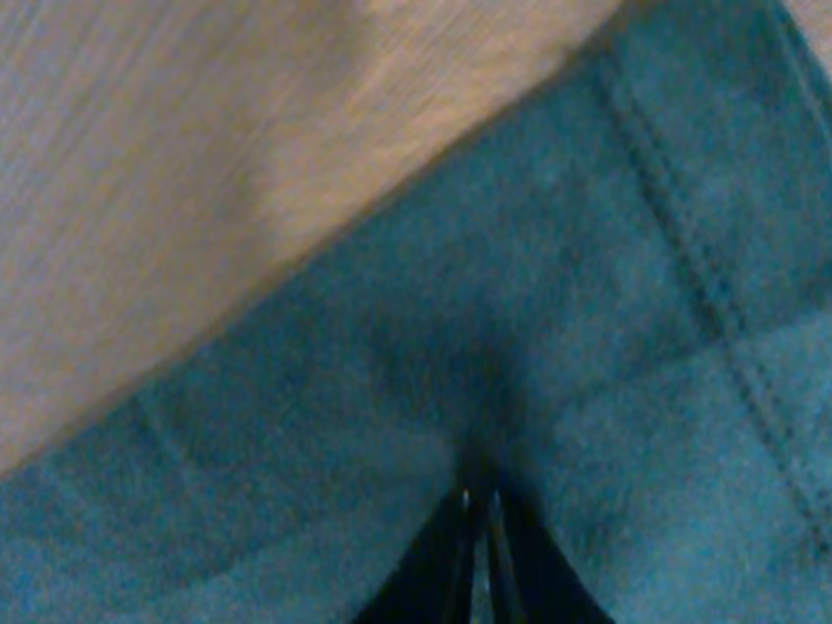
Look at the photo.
the fabric at (451, 347) vertical displacement from end effector boresight, wrist camera:
Up by 2.6cm.
the fabric at (451, 347) offset from the jaw tips along pointing direction:
1.2cm.
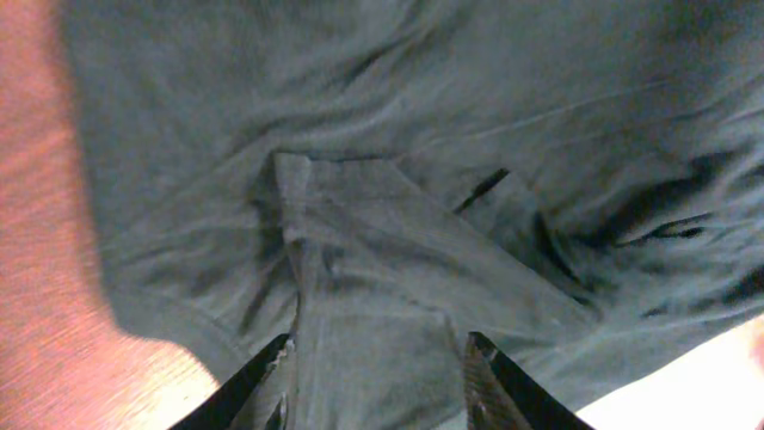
the shirt at (394, 227) offset from the jaw tips along pointing direction:
12.3cm.
